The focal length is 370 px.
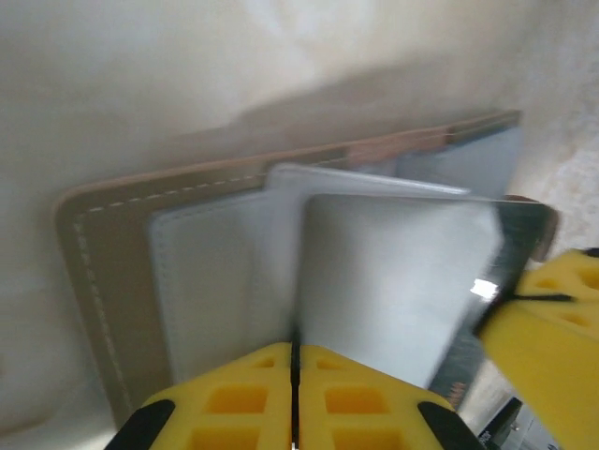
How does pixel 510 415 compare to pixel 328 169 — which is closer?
pixel 328 169

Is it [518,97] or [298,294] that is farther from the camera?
[518,97]

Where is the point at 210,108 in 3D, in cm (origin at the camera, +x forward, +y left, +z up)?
(6.8, 1.5, 2.2)

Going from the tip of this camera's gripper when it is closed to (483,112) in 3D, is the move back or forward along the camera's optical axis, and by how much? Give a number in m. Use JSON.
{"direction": "forward", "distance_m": 0.039}

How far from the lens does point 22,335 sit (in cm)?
6.2

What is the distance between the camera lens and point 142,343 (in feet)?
0.248

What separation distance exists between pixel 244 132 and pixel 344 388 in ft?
0.176

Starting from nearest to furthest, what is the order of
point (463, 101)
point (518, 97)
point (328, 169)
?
point (328, 169), point (463, 101), point (518, 97)

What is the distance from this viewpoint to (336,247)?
0.293 ft

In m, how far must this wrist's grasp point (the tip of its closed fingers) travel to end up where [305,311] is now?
0.013

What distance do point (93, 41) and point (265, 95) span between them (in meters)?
0.032

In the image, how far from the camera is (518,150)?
16.4 centimetres

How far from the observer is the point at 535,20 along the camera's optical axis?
13.2 cm

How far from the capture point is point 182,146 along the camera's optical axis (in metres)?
0.068

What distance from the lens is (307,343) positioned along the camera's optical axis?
99 millimetres

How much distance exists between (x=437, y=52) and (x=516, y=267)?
0.063 metres

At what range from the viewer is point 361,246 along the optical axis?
9.0 cm

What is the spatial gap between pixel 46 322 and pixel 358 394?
5.8cm

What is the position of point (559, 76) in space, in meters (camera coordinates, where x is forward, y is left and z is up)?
(0.164, -0.120, 0.068)

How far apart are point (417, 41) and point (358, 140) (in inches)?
1.21

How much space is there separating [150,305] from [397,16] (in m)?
0.087

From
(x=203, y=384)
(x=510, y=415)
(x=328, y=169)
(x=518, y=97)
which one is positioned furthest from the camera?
(x=510, y=415)

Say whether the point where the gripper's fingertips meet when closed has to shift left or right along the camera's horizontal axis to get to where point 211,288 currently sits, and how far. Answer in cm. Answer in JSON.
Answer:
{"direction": "left", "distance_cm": 1.9}

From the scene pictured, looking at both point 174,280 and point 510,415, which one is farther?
point 510,415

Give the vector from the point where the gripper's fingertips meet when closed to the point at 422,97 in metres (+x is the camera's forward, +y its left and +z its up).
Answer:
(0.013, -0.037, 0.072)

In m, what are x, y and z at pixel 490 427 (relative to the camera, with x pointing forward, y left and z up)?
(0.391, -0.212, -0.214)

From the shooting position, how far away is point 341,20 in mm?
79
